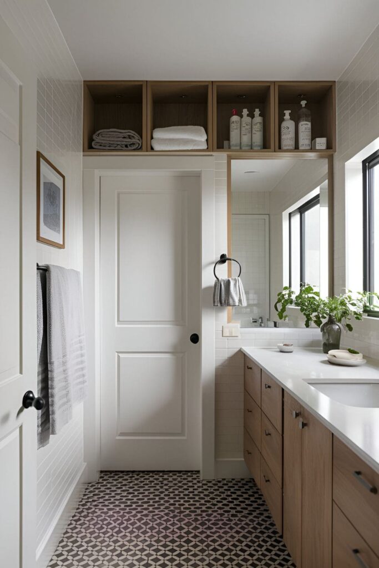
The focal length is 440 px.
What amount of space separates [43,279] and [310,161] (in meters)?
1.97

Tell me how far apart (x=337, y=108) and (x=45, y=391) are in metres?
2.46

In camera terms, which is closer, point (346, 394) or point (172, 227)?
point (346, 394)

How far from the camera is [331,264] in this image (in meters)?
2.94

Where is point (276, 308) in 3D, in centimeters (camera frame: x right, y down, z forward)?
(58, 16, 296)

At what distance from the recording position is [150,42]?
2.42 m

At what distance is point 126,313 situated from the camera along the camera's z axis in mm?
3037

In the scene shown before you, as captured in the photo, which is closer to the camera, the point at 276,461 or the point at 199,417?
the point at 276,461

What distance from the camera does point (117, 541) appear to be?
221cm

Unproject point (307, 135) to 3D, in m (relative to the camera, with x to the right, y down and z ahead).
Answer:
(0.79, -0.99, 2.93)

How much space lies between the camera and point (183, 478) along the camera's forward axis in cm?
291

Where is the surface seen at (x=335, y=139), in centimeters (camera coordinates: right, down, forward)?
(96, -95, 289)

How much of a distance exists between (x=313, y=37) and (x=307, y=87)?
54 cm

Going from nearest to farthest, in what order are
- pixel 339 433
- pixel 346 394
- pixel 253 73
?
pixel 339 433 < pixel 346 394 < pixel 253 73

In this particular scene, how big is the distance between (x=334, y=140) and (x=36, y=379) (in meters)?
2.37

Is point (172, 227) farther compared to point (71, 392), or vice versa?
point (172, 227)

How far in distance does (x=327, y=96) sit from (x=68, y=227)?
1939 mm

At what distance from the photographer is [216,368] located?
115 inches

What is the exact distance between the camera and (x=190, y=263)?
304cm

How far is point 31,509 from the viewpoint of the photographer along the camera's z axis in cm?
151

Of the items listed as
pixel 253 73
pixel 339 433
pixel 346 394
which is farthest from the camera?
pixel 253 73

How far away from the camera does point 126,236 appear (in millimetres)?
3037

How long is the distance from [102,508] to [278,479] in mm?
1144
